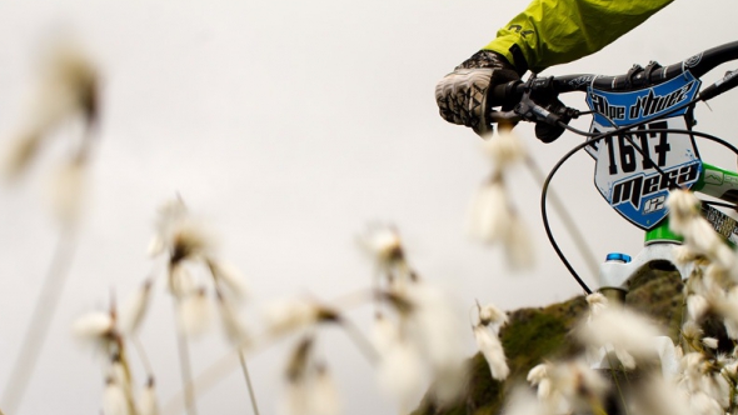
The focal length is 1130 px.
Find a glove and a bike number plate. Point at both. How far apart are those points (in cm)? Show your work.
Glove: pixel (473, 89), depth ≈ 165.7 cm
Bike number plate: pixel (643, 148), depth ≈ 167.4 cm
Difference across the image ≈ 26.8 cm
Depth difference = 167.4 - 165.7 = 1.7 cm
Distance = √(difference across the image² + depth difference²) = √(26.8² + 1.7²) = 26.9 cm
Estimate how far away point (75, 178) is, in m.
0.972
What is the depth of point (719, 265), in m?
1.159
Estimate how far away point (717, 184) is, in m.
1.833
